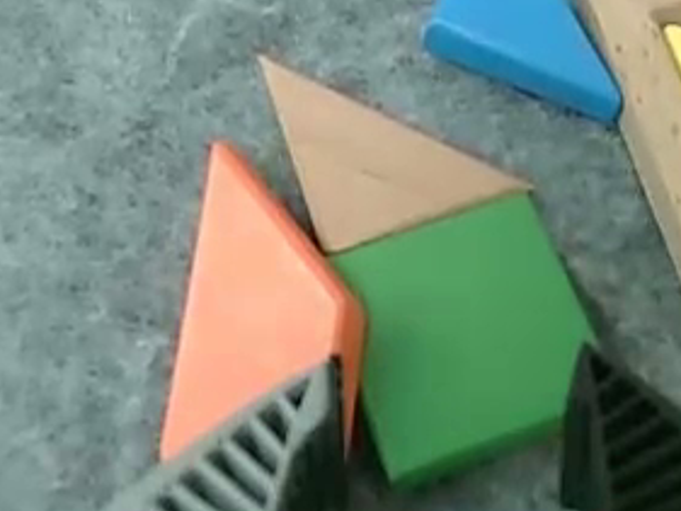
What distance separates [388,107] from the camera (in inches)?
6.95

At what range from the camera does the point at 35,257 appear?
0.169 m

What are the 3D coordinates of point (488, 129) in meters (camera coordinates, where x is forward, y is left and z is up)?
(0.174, -0.024, 0.020)

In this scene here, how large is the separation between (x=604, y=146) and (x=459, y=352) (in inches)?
1.78

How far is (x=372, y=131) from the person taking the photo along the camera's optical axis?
0.161 meters

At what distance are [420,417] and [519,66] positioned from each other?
0.191ft

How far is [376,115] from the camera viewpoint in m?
0.162

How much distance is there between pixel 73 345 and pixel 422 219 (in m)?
0.054

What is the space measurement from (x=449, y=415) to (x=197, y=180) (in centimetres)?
5.6

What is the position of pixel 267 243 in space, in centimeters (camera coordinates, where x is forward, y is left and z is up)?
(15.2, 1.0, 0.2)

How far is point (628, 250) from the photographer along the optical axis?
167 millimetres

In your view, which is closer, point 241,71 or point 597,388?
point 597,388

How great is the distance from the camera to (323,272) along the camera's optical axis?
15.0 centimetres

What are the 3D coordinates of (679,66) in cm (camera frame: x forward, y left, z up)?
(16.6, -5.2, 2.9)

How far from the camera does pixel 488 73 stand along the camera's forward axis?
17.4cm

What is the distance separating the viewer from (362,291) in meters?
0.152

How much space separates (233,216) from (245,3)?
45 millimetres

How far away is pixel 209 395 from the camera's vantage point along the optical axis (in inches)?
5.86
